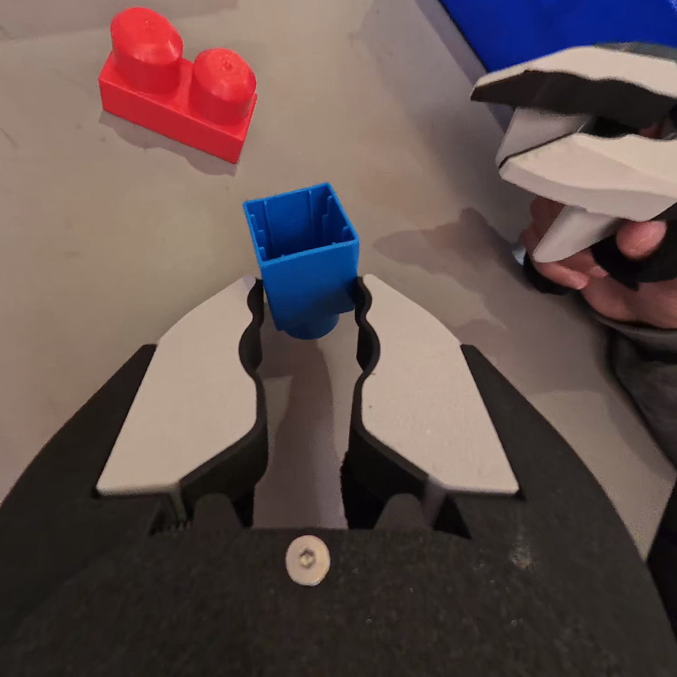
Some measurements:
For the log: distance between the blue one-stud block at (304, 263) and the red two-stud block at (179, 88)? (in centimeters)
Around 11.4 centimeters.

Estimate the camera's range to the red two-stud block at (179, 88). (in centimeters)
I'd say 14.9 centimeters.

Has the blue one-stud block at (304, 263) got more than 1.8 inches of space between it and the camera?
yes

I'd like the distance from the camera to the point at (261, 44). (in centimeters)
19.7 centimeters, roughly.

